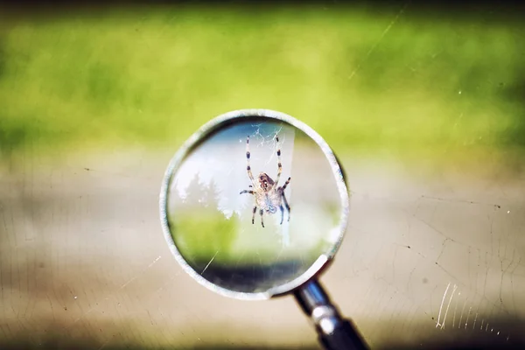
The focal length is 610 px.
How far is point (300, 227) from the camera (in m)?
0.244
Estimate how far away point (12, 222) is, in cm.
31.8
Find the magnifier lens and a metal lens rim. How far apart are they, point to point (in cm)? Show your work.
Magnifier lens: pixel (255, 207), depth ≈ 23.6 cm
Metal lens rim: pixel (198, 141), depth ≈ 23.0 cm
Gap in the image plane ≈ 3.3 cm
Depth gap = 23.6 - 23.0 = 0.6 cm
Straight-line distance = sqrt(gap in the image plane^2 + depth gap^2) = sqrt(3.3^2 + 0.6^2) = 3.4 cm
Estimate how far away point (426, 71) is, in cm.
32.8
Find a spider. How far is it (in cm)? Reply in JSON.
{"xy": [267, 189], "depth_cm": 23.3}
